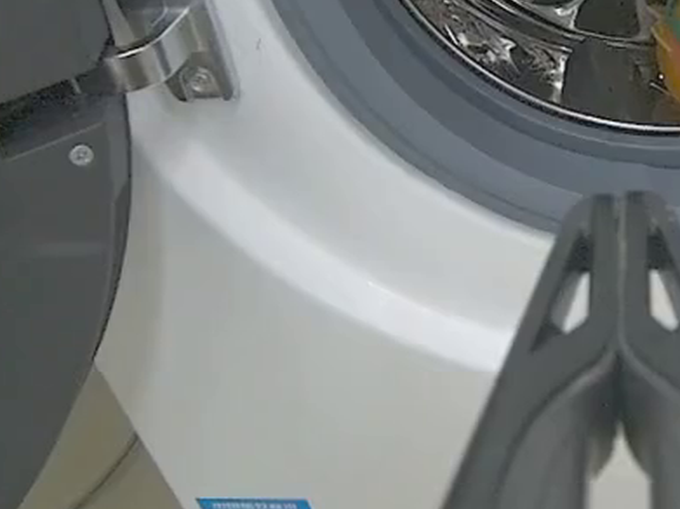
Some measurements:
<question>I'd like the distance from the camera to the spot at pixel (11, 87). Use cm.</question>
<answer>about 32.7 cm</answer>
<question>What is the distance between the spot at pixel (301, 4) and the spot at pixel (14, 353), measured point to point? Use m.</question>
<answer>about 0.169 m</answer>
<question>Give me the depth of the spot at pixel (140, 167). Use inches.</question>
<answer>about 16.2 in</answer>
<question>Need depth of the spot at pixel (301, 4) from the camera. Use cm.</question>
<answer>about 35.3 cm</answer>
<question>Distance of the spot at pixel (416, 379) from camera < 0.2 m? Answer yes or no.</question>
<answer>no</answer>
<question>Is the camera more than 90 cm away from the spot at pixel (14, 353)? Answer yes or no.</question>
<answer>no</answer>
